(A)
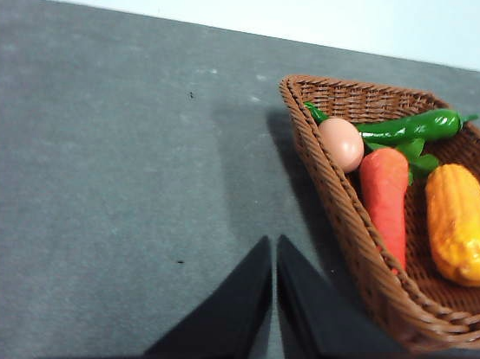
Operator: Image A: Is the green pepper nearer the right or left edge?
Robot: right
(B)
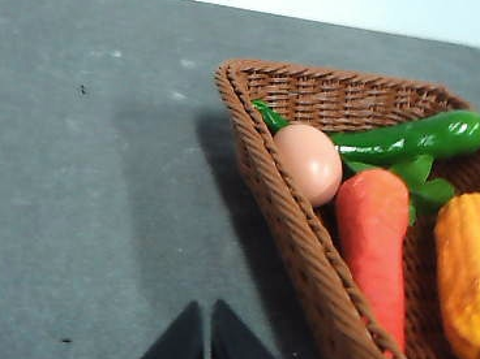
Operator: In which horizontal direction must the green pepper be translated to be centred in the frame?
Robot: left
